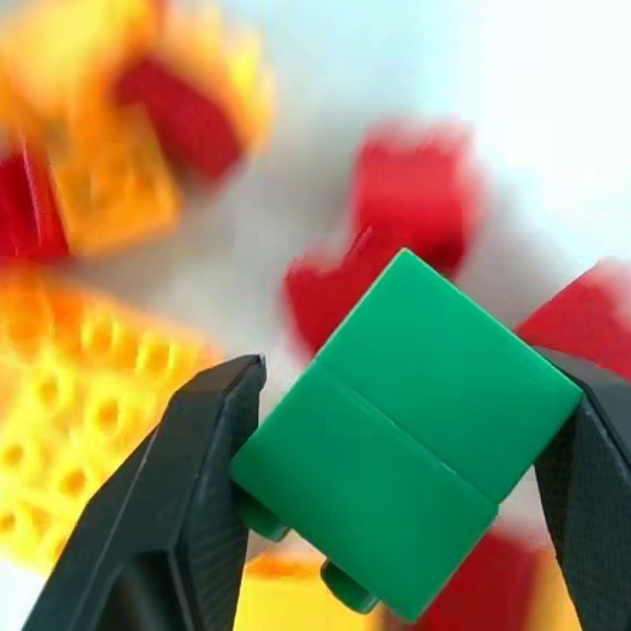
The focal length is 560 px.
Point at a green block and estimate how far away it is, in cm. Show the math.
Location: (407, 429)
Opposite edges: (318, 548), (497, 322)
Size in pixels = sqrt((497 - 318)**2 + (548 - 322)**2) = 288 px
Real size ~ 4.0 cm
Distance = focal length * real size / size in pixels = 560 * 4.0 / 288 = 7.8 cm
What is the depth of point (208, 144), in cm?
14.4
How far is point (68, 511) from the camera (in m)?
0.12
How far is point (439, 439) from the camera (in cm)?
7.7
